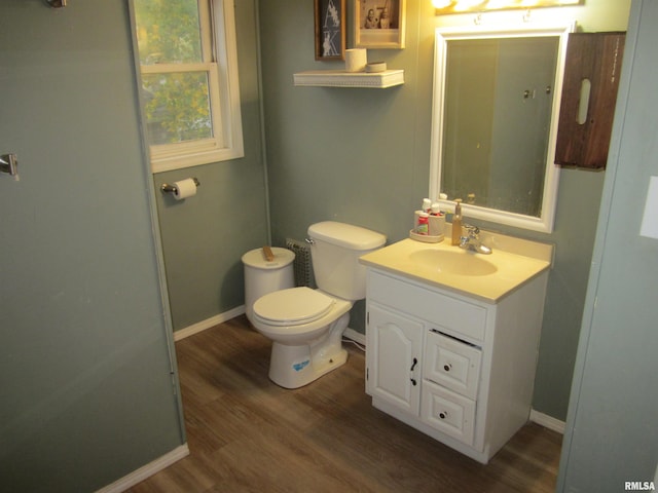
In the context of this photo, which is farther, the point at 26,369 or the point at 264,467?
the point at 264,467

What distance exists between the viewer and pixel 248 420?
2.66m

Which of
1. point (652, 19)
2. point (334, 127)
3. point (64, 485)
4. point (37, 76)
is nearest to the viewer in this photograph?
point (652, 19)

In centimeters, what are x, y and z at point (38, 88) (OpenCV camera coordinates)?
(-88, -48, 173)

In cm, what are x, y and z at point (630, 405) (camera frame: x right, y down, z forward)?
(80, 42, 152)

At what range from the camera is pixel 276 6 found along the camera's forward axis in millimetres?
3137

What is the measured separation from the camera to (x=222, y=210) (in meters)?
3.40

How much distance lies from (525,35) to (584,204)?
0.69 metres

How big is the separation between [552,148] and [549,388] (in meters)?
1.06

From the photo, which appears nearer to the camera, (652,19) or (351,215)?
(652,19)

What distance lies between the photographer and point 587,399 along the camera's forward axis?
1601 mm

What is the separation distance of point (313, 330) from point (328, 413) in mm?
397

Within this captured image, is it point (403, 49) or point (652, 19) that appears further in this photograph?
point (403, 49)

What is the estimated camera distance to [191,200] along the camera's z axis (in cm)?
324

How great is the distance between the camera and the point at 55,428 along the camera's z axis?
2016 millimetres

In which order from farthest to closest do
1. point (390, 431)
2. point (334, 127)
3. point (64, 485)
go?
1. point (334, 127)
2. point (390, 431)
3. point (64, 485)

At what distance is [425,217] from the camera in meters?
2.59

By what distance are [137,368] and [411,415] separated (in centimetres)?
119

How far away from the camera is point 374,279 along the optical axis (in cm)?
245

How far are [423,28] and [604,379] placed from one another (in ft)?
5.43

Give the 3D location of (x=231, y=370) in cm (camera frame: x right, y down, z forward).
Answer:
(-52, 67, 307)

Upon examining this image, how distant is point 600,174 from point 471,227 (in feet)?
1.86

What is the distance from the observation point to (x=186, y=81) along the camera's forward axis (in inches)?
124
